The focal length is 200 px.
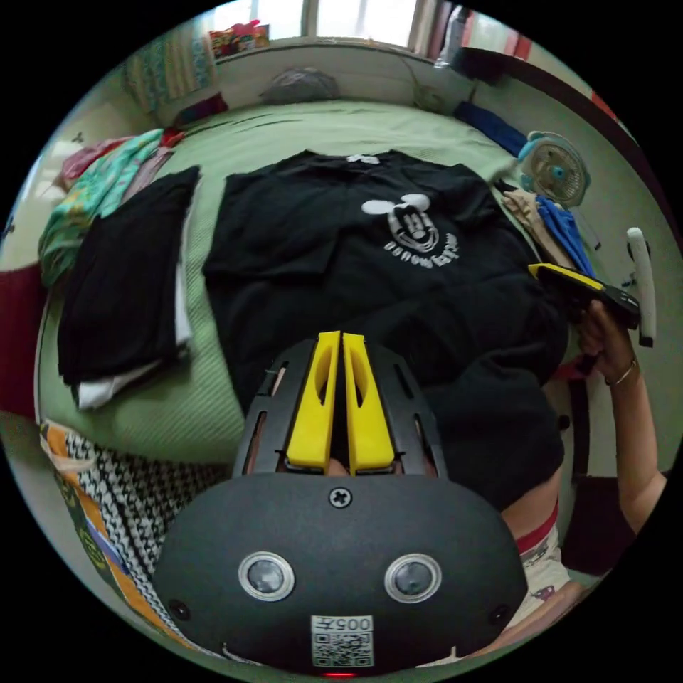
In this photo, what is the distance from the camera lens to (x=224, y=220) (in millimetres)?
295

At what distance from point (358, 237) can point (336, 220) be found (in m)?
0.054

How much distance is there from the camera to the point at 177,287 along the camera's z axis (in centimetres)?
25.5

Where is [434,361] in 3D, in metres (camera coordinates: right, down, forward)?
(0.139, 0.020, 0.289)

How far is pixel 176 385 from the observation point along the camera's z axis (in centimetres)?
25.5

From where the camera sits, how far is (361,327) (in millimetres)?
290

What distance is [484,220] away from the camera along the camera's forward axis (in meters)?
0.368

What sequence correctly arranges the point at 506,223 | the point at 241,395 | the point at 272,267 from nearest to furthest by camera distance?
the point at 241,395 < the point at 272,267 < the point at 506,223

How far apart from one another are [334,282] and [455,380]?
0.821 feet

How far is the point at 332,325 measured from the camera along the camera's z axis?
29.1 centimetres

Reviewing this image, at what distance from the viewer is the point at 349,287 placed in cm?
30.2

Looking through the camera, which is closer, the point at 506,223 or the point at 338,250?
the point at 338,250

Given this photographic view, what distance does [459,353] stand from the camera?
293mm

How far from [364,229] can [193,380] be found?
0.391 metres

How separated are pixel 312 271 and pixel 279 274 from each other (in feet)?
0.181

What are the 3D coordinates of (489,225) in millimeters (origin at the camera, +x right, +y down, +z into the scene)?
(367, -308, 367)

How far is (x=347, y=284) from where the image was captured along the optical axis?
0.995ft

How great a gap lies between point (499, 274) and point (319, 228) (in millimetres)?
383

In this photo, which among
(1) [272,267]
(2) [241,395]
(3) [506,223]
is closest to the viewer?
(2) [241,395]

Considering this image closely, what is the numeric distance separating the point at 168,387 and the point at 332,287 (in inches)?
12.78

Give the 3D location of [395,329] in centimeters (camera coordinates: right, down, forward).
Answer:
(7.7, -2.8, 28.9)

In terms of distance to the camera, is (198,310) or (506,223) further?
(506,223)
